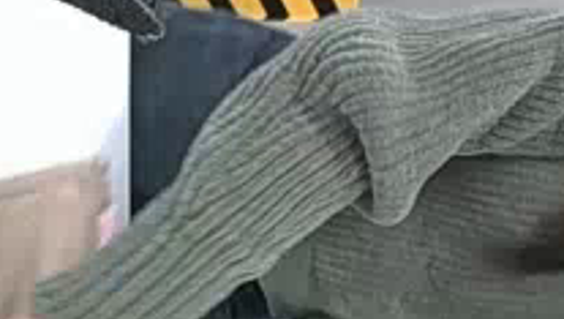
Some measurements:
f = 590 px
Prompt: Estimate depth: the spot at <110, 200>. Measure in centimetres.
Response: 53.6 cm

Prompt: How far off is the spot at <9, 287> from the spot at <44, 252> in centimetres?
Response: 4.1 cm

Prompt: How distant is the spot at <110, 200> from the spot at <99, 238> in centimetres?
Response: 3.5 cm

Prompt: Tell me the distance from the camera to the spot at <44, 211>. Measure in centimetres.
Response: 45.6 cm

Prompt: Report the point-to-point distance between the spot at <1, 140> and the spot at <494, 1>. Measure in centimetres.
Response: 184.1 cm

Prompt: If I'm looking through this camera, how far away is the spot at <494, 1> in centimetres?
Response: 193.2 cm

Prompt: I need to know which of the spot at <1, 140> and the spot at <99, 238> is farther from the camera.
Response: The spot at <99, 238>

